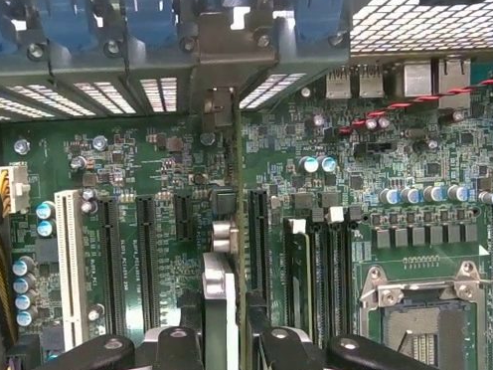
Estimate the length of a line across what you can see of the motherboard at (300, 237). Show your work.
Real size ~ 27.5 cm
Edges: (11, 237), (492, 237)
Size in pixels = 492 - 11 = 481 px
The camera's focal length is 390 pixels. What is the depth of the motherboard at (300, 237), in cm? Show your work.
Depth = focal length * real size / size in pixels = 390 * 27.5 / 481 = 22.3 cm
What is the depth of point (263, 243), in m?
0.216
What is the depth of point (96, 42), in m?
0.100
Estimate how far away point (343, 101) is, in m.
0.218
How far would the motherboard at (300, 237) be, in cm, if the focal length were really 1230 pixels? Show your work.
Depth = focal length * real size / size in pixels = 1230 * 27.5 / 481 = 70.3 cm
